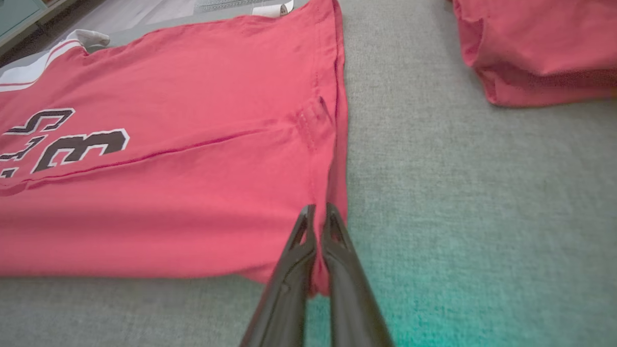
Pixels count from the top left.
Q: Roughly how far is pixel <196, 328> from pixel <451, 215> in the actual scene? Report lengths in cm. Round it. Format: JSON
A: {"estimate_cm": 12}
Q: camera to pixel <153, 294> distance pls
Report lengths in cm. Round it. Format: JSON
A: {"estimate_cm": 11}
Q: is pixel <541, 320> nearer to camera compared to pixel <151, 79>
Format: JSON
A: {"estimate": true}
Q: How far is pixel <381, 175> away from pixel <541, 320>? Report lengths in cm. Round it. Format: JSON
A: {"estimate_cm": 8}
